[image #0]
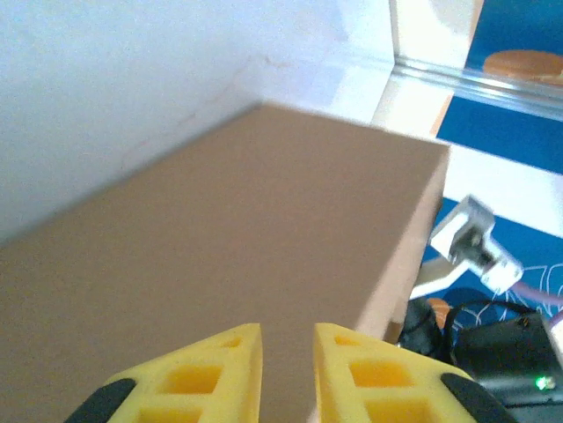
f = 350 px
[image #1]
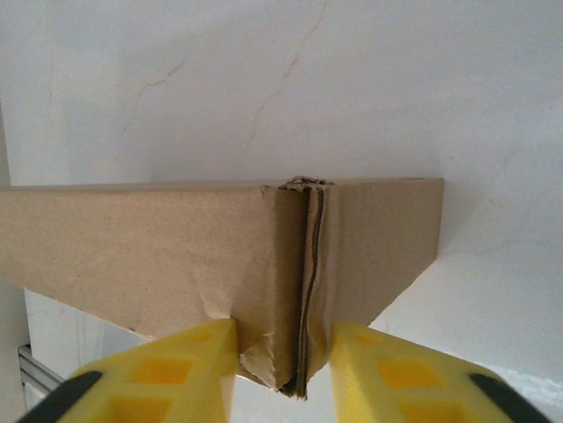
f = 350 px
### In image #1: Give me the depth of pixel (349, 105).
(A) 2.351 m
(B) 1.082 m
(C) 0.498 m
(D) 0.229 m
D

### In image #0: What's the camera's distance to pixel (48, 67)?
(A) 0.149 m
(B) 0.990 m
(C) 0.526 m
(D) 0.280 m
A

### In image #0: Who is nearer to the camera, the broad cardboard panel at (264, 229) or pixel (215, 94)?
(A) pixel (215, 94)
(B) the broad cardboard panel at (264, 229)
B

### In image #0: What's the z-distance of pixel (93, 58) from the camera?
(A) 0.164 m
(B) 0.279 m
A

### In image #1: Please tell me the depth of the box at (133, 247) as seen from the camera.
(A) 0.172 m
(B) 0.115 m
B

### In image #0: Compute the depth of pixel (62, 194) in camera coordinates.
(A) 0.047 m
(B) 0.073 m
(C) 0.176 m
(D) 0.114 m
C

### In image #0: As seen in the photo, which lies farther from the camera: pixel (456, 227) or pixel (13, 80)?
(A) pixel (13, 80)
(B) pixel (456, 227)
B

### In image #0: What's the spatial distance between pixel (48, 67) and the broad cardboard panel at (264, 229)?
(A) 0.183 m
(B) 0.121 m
B

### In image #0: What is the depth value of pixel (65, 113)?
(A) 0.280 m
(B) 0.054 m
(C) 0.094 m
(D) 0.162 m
D

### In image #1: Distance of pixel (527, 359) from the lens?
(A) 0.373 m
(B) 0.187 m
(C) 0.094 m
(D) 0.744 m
B

